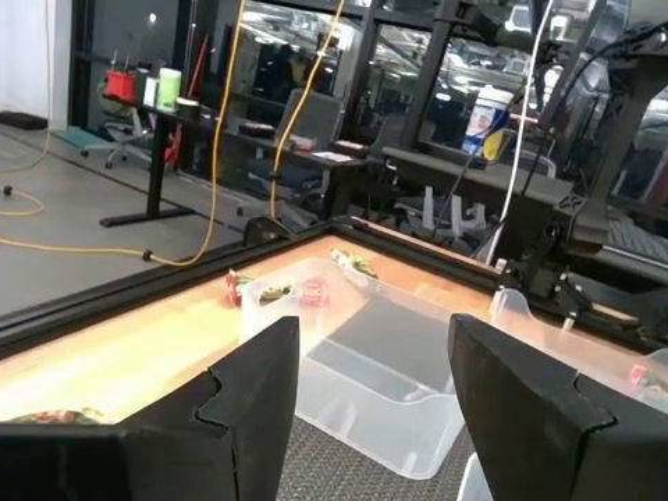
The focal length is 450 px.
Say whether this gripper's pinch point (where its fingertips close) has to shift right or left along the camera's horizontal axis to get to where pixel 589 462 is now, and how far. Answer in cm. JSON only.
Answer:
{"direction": "right", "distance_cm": 2.4}

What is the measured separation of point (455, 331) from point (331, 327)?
40.6 centimetres

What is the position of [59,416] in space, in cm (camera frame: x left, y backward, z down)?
(17.5, -27.8, 10.6)

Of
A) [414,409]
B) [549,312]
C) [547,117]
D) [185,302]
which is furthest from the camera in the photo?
[547,117]

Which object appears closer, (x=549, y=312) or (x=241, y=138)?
(x=549, y=312)

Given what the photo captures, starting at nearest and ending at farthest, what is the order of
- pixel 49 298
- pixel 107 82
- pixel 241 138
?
pixel 49 298 < pixel 241 138 < pixel 107 82

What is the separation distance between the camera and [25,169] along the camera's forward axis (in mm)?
3130

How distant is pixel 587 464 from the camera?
56 mm

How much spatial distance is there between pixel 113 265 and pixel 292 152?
105.3cm

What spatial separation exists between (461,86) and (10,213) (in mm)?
2786

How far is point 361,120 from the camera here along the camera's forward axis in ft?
11.266

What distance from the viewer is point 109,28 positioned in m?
3.814

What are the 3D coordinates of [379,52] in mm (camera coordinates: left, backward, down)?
(-328, -3293, -1447)

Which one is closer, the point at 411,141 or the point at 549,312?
the point at 549,312

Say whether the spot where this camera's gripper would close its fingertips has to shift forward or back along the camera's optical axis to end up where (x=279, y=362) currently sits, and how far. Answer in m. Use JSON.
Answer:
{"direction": "back", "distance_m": 0.029}

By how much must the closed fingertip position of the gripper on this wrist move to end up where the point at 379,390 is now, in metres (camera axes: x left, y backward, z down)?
(-0.033, -0.300, 0.107)

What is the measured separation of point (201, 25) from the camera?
3.505 metres

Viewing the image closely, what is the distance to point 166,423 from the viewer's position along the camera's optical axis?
5.7 cm

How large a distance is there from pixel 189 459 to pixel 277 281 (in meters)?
0.358

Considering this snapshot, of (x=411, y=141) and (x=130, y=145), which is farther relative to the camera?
(x=130, y=145)

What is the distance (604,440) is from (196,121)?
2.350 metres

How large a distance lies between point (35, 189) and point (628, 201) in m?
3.981

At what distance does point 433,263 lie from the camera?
0.774 meters

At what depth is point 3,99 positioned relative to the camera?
3.831 m

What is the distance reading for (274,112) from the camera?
11.912ft

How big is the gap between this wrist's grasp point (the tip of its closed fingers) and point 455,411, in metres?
0.231

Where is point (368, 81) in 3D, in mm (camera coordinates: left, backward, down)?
(-251, -3353, -1255)
